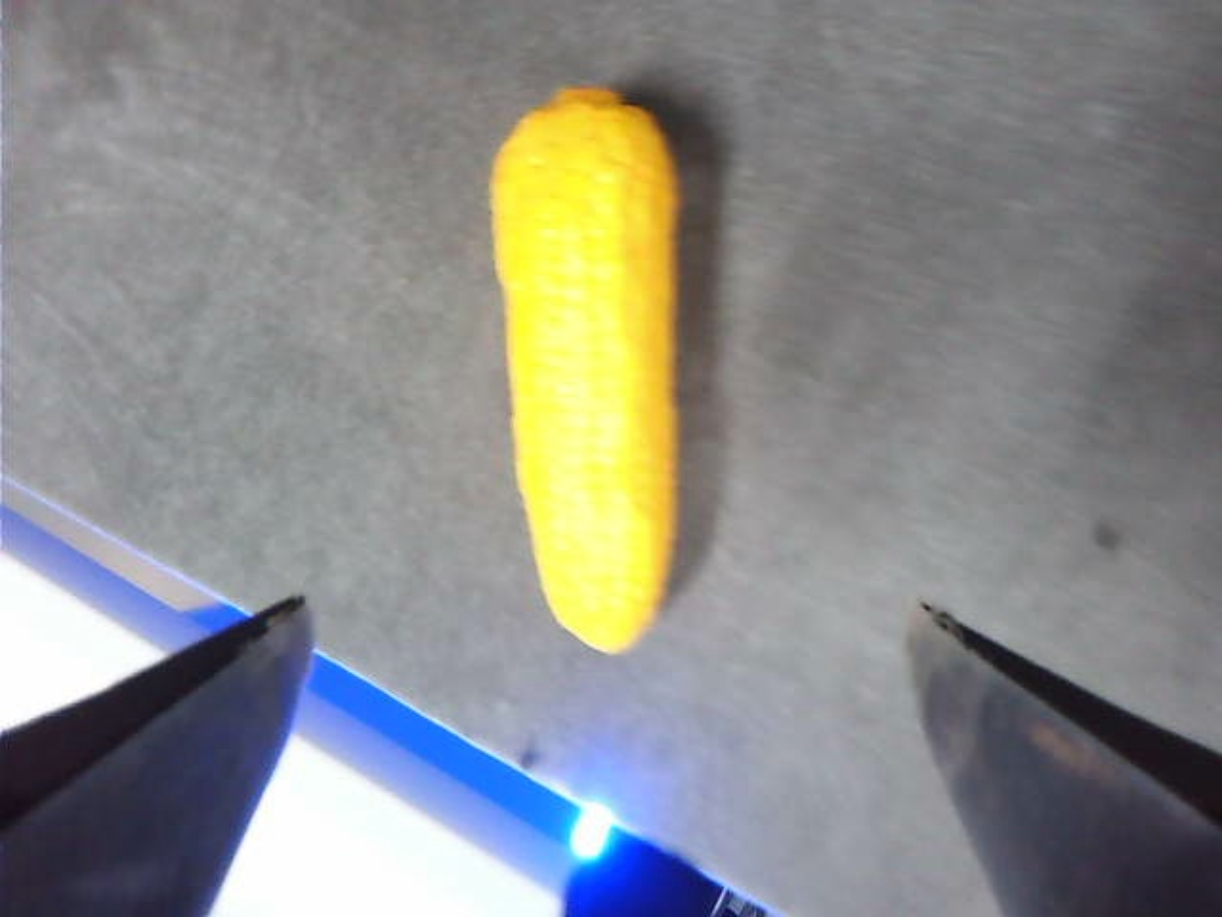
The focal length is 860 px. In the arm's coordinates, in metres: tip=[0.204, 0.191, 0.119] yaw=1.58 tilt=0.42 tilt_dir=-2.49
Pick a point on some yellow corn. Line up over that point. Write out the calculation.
Yellow corn: at (583, 176)
Where the gripper would land: (735, 551)
Offset right in the picture ≈ -0.030 m
Offset up in the picture ≈ 0.090 m
Picture right, in the arm's axes = (cos(yaw), sin(yaw)) = (cos(1.58), sin(1.58)) = (-0.009, 1.000)
Picture up, in the arm's axes = (-sin(yaw), cos(yaw)) = (-1.000, -0.009)
Move = offset right × picture right + offset up × picture up = -0.030 × (-0.009, 1.000) + 0.090 × (-1.000, -0.009) = (-0.090, -0.031) m
Goal = tip + move = (0.204, 0.191) + (-0.090, -0.031) = (0.114, 0.160) m
Length of the move = √((-0.090)² + (-0.031)²) = 0.095 m
Lined up before moving (within 0.02 m)? 0.095 ≥ 0.02, so no
